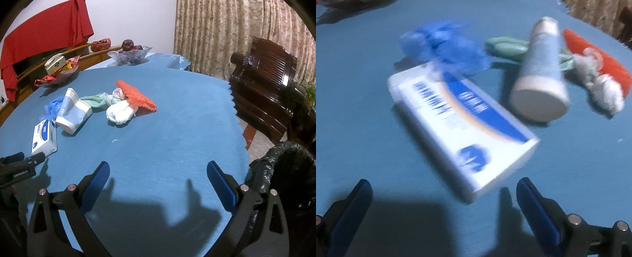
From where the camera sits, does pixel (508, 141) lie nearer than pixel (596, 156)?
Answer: yes
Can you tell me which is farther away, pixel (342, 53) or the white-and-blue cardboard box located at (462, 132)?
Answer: Probably pixel (342, 53).
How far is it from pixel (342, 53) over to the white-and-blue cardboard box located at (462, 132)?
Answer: Looks like 0.251 m.
